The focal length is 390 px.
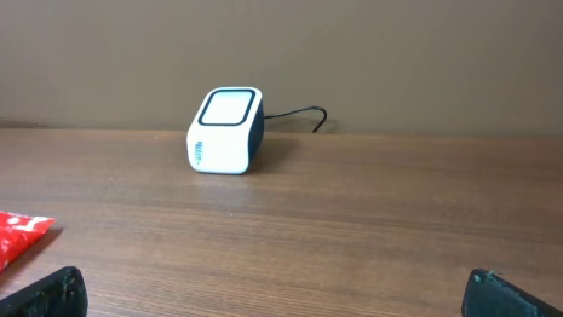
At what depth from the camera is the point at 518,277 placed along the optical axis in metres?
0.336

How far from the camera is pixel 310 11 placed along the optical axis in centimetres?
56.3

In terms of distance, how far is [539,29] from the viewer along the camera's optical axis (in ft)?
1.662

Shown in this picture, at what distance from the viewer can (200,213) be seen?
1.508 ft

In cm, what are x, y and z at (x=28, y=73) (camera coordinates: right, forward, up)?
(-48.6, 73.5, 16.4)

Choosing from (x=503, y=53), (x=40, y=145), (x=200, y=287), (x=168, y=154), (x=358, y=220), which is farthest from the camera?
(x=40, y=145)

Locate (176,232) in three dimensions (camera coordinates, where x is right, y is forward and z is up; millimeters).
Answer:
(-115, 430, -81)

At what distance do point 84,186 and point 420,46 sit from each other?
511mm

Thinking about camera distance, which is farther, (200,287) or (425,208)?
(425,208)

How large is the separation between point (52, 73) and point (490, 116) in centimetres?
75.8

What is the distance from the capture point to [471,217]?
0.413 m

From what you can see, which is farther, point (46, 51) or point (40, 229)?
point (46, 51)

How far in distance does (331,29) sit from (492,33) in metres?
0.216

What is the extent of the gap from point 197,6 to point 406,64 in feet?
1.076

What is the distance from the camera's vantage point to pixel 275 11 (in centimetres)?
57.5

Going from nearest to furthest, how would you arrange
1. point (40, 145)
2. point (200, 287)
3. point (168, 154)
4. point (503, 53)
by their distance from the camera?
point (200, 287) → point (503, 53) → point (168, 154) → point (40, 145)

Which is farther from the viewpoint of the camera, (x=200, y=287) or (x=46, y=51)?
(x=46, y=51)

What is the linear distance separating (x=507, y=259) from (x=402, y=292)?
0.106 meters

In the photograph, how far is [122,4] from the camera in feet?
2.055

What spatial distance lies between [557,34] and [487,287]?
556 mm

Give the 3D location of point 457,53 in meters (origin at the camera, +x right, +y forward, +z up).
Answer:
(0.244, 0.544, 0.146)

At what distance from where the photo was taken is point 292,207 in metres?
0.457

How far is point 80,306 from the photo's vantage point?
0.093 meters
